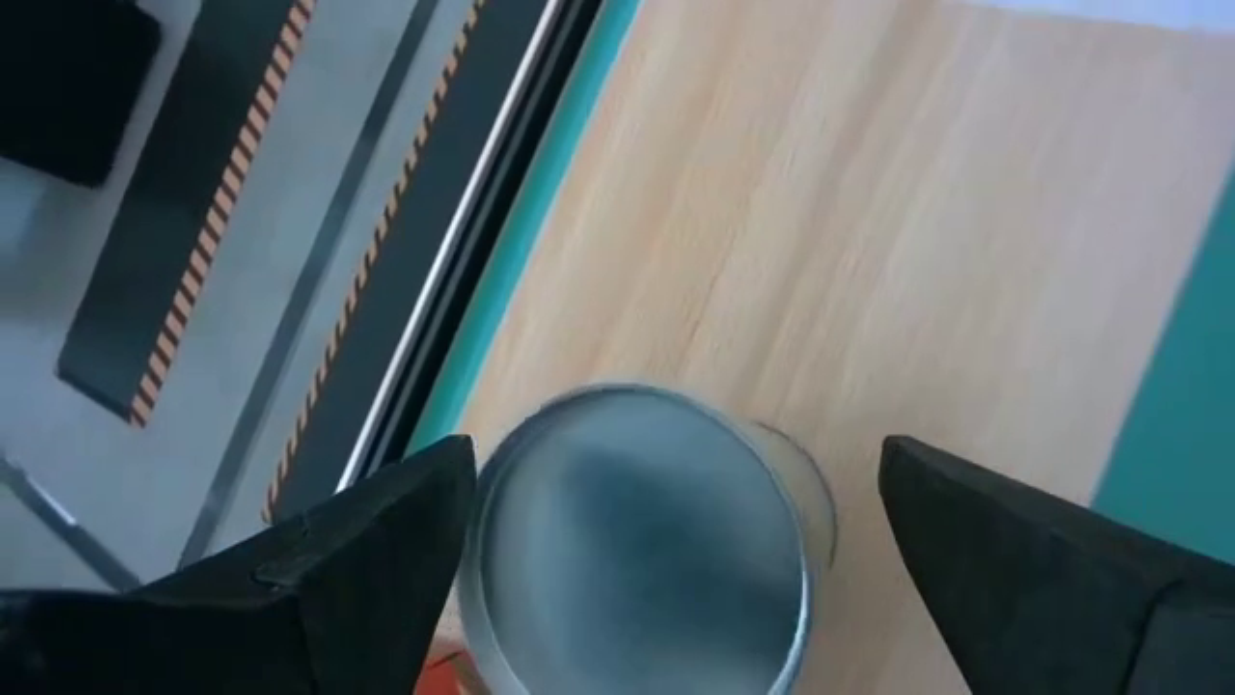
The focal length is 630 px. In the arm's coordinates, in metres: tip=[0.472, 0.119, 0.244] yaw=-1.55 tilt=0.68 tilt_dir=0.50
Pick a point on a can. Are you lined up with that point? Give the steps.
Can: pixel (641, 539)
Going straight down, the gripper lands at: (687, 463)
Gap right in the image ~ -0.009 m
Gap up in the image ~ -0.014 m
Image right, in the arm's axes = (cos(yaw), sin(yaw)) = (cos(-1.55), sin(-1.55)) = (0.021, -1.000)
Image up, in the arm's axes = (-sin(yaw), cos(yaw)) = (1.000, 0.021)
Move = gap right * image right + gap up * image up = -0.009 * (0.021, -1.000) + (-0.014) * (1.000, 0.021) = (-0.014, 0.009) m
New position = tip + move = (0.472, 0.119) + (-0.014, 0.009) = (0.458, 0.128) m
Length of the move = sqrt((-0.014)**2 + 0.009**2) = 0.017 m
Lined up (within 0.02 m)? 0.017 < 0.02, so yes
